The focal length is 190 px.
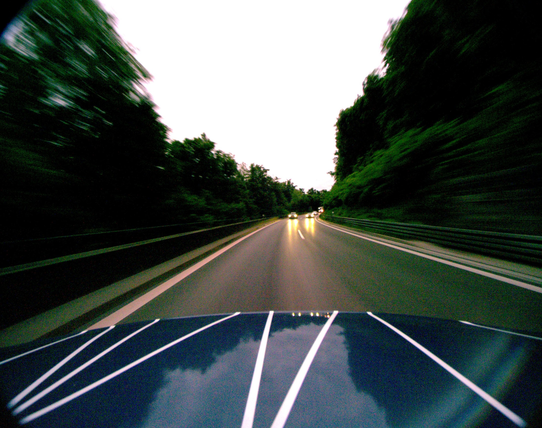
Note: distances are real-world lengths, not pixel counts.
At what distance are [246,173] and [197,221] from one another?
163 feet

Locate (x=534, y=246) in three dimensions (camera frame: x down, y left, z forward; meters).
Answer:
(0.74, -6.33, 4.60)

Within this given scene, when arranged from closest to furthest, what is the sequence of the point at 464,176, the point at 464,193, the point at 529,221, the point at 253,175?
the point at 529,221 < the point at 464,193 < the point at 464,176 < the point at 253,175

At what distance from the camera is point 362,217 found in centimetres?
1820

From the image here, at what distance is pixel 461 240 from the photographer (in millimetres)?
6508

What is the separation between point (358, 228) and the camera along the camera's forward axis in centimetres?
1551

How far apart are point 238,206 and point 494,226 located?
28.9 meters

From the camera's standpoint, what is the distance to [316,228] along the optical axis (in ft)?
64.8

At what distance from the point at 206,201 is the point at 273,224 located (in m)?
9.42

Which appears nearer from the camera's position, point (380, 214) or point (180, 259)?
point (180, 259)

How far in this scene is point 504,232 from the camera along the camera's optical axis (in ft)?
17.6

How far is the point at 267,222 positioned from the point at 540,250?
26747mm

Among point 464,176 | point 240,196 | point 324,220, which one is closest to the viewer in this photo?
point 464,176

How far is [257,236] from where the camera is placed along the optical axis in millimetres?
14256

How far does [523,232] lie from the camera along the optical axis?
16.1 ft

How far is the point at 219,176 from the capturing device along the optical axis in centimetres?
3833

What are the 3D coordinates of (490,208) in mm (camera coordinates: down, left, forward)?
(-239, -6575, 5733)

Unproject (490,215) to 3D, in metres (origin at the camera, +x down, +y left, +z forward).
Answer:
(0.00, -6.57, 5.74)

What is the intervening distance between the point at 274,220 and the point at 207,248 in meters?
28.7

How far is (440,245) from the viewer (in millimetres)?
7458

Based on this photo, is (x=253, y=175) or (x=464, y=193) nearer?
(x=464, y=193)

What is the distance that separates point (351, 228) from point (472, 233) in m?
10.4

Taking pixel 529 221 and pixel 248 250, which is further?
pixel 248 250
